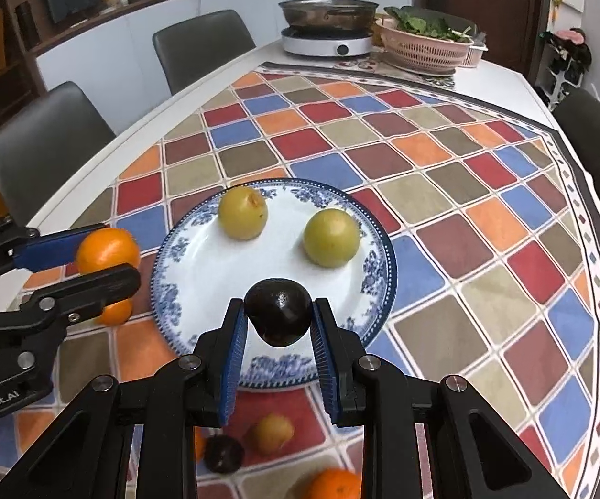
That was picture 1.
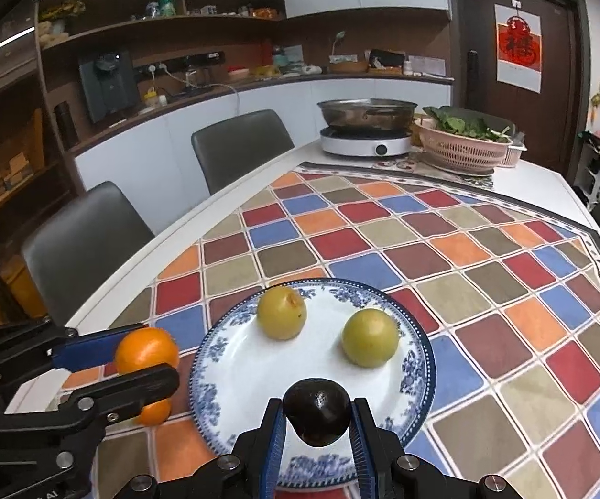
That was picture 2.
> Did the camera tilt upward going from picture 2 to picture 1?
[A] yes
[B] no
[B]
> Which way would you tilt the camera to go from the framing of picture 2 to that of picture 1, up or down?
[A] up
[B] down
[B]
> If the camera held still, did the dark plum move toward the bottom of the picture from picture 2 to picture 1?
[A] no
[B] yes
[A]
